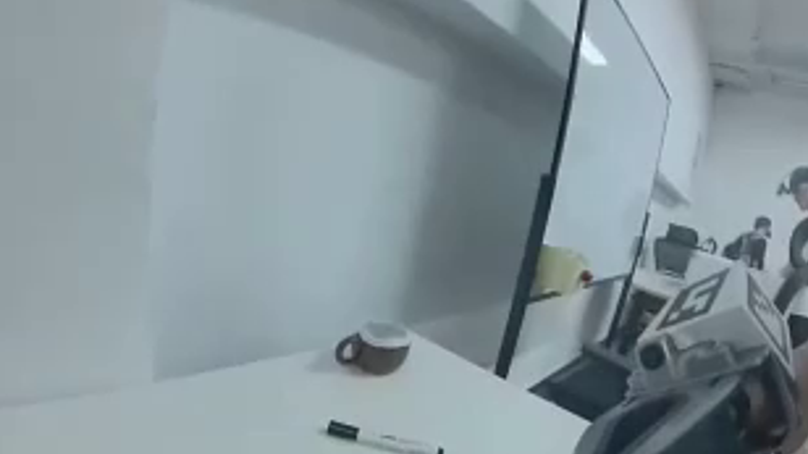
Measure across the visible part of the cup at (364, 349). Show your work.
Physical size: about 11.4 cm
Endpoints: (337, 349), (407, 349)
Size in the image = 407 - 337 = 70 px
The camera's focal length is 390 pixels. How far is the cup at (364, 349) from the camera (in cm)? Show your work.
Distance = focal length * physical size / size in the image = 390 * 11.4 / 70 = 63.5 cm
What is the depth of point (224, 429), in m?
0.442
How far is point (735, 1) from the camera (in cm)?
235.1
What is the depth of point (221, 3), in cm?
55.2
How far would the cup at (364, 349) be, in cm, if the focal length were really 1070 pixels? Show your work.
Distance = focal length * physical size / size in the image = 1070 * 11.4 / 70 = 174.3 cm
